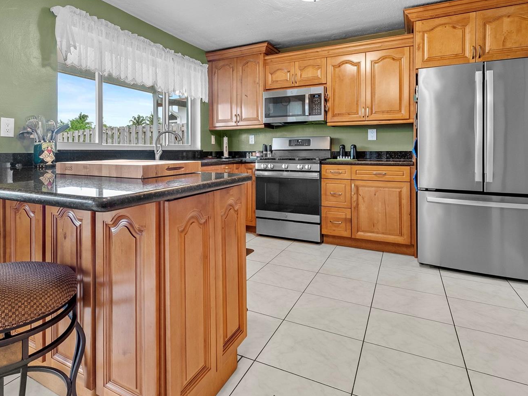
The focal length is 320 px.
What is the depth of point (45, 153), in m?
2.283
